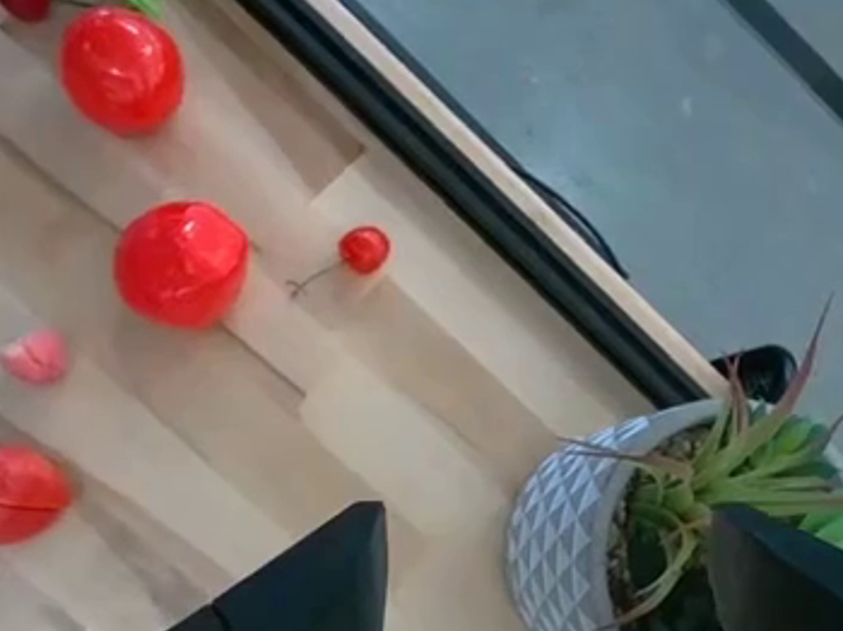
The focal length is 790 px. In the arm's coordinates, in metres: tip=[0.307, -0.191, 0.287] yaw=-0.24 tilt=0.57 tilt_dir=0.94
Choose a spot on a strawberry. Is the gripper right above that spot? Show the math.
Strawberry: pixel (3, 492)
Spot straight below the gripper: (377, 531)
Error right in the picture ≈ -0.156 m
Error up in the picture ≈ 0.015 m
Picture right, in the arm's axes = (cos(yaw), sin(yaw)) = (cos(-0.24), sin(-0.24)) = (0.971, -0.238)
Picture up, in the arm's axes = (-sin(yaw), cos(yaw)) = (0.238, 0.971)
Move = error right × picture right + error up × picture up = -0.156 × (0.971, -0.238) + 0.015 × (0.238, 0.971) = (-0.148, 0.052) m
New position = tip + move = (0.307, -0.191) + (-0.148, 0.052) = (0.159, -0.139) m
Distance to move = √((-0.148)² + 0.052²) = 0.157 m
Lined up (within 0.02 m)? 0.157 ≥ 0.02, so no
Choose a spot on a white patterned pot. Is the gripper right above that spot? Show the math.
White patterned pot: pixel (572, 497)
Spot straight below the gripper: (377, 531)
Error right in the picture ≈ 0.073 m
Error up in the picture ≈ 0.014 m
Picture right, in the arm's axes = (cos(yaw), sin(yaw)) = (cos(-0.24), sin(-0.24)) = (0.971, -0.238)
Picture up, in the arm's axes = (-sin(yaw), cos(yaw)) = (0.238, 0.971)
Move = error right × picture right + error up × picture up = 0.073 × (0.971, -0.238) + 0.014 × (0.238, 0.971) = (0.074, -0.004) m
New position = tip + move = (0.307, -0.191) + (0.074, -0.004) = (0.381, -0.195) m
Distance to move = √(0.074² + (-0.004)²) = 0.074 m
Lined up (within 0.02 m)? 0.074 ≥ 0.02, so no
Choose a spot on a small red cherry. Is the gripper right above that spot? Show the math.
Small red cherry: pixel (362, 246)
Spot straight below the gripper: (377, 531)
Error right in the picture ≈ -0.013 m
Error up in the picture ≈ 0.140 m
Picture right, in the arm's axes = (cos(yaw), sin(yaw)) = (cos(-0.24), sin(-0.24)) = (0.971, -0.238)
Picture up, in the arm's axes = (-sin(yaw), cos(yaw)) = (0.238, 0.971)
Move = error right × picture right + error up × picture up = -0.013 × (0.971, -0.238) + 0.140 × (0.238, 0.971) = (0.021, 0.139) m
New position = tip + move = (0.307, -0.191) + (0.021, 0.139) = (0.328, -0.052) m
Distance to move = √(0.021² + 0.139²) = 0.141 m
Lined up (within 0.02 m)? 0.141 ≥ 0.02, so no
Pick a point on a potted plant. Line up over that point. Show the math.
Potted plant: pixel (625, 492)
Spot straight below the gripper: (377, 531)
Error right in the picture ≈ 0.083 m
Error up in the picture ≈ 0.015 m
Picture right, in the arm's axes = (cos(yaw), sin(yaw)) = (cos(-0.24), sin(-0.24)) = (0.971, -0.238)
Picture up, in the arm's axes = (-sin(yaw), cos(yaw)) = (0.238, 0.971)
Move = error right × picture right + error up × picture up = 0.083 × (0.971, -0.238) + 0.015 × (0.238, 0.971) = (0.084, -0.005) m
New position = tip + move = (0.307, -0.191) + (0.084, -0.005) = (0.391, -0.196) m
Distance to move = √(0.084² + (-0.005)²) = 0.084 m
Lined up already (within 0.02 m)? 0.084 ≥ 0.02, so no
